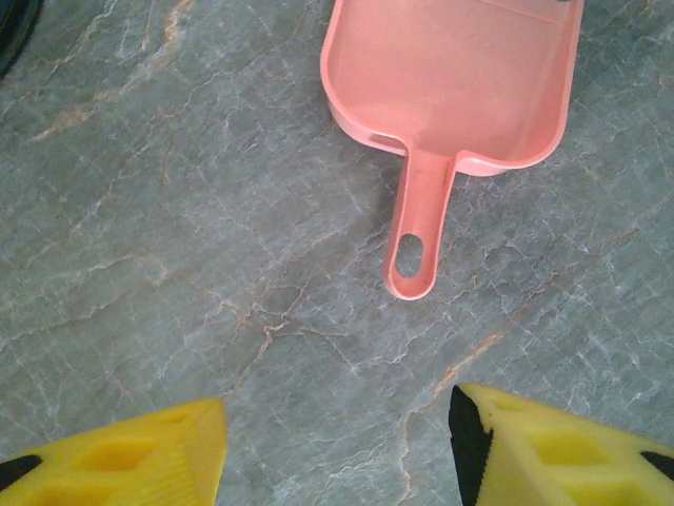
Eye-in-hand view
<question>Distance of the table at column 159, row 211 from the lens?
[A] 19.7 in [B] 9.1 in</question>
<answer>[B] 9.1 in</answer>
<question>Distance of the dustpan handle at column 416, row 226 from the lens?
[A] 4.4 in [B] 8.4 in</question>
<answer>[B] 8.4 in</answer>
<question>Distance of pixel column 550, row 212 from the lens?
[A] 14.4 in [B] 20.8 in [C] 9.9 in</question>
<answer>[C] 9.9 in</answer>
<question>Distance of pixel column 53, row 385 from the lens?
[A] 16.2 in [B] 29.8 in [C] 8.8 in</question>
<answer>[C] 8.8 in</answer>
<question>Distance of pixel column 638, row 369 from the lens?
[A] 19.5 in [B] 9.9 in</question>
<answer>[B] 9.9 in</answer>
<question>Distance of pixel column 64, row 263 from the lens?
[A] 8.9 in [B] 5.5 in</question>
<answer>[A] 8.9 in</answer>
